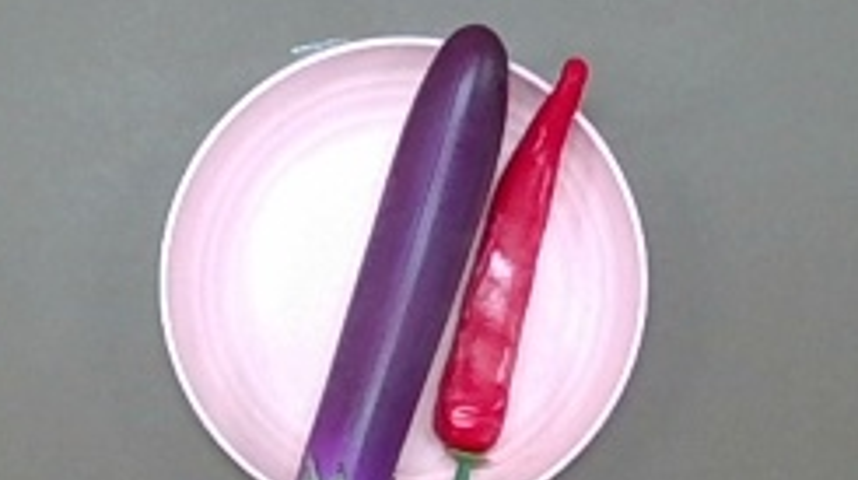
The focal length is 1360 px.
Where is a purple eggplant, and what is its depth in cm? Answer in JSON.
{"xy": [450, 148], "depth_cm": 52.2}
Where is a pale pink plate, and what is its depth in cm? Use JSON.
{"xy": [267, 222], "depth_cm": 57.4}
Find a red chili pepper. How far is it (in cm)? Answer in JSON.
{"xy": [478, 369], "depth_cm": 54.7}
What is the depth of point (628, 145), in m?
0.57
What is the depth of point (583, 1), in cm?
57.0
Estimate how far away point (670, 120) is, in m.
0.57
